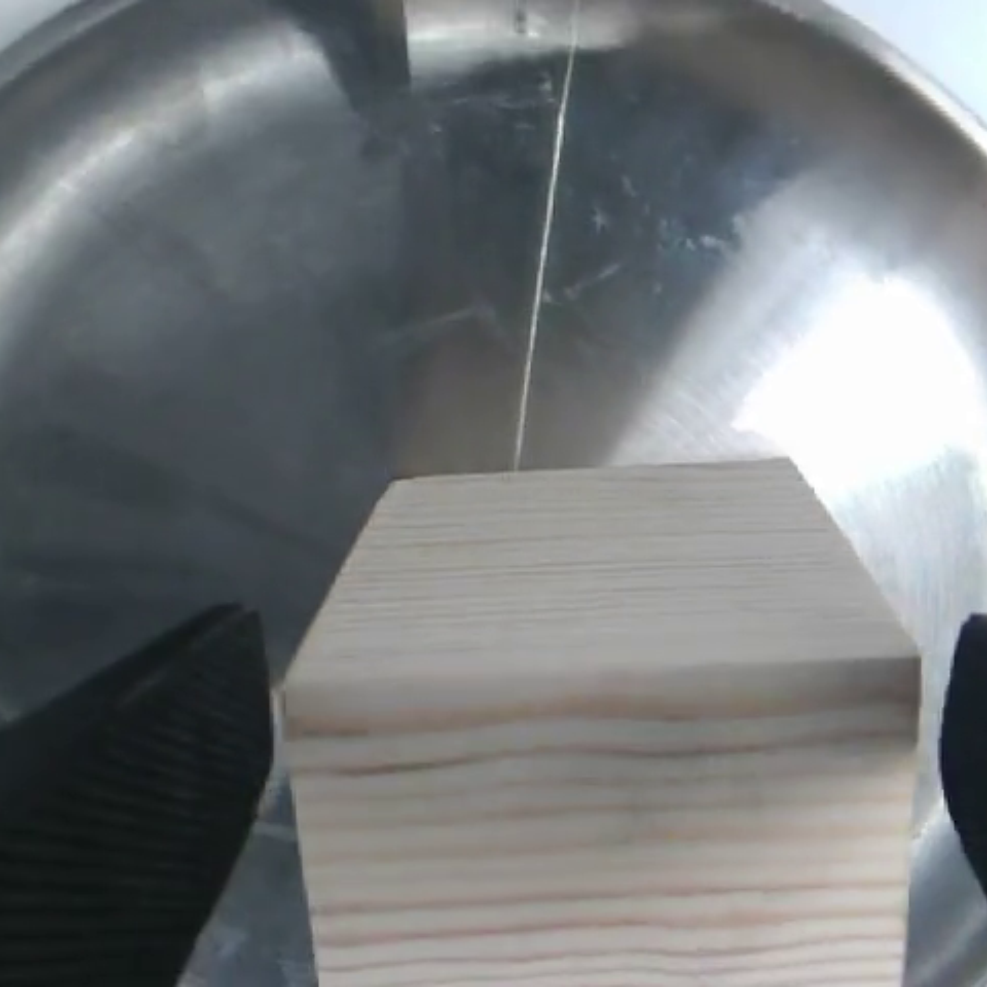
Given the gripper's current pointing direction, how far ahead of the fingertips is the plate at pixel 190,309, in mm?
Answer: 80
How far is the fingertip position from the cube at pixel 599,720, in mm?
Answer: 12
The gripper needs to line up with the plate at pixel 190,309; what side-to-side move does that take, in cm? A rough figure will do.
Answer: left by 7
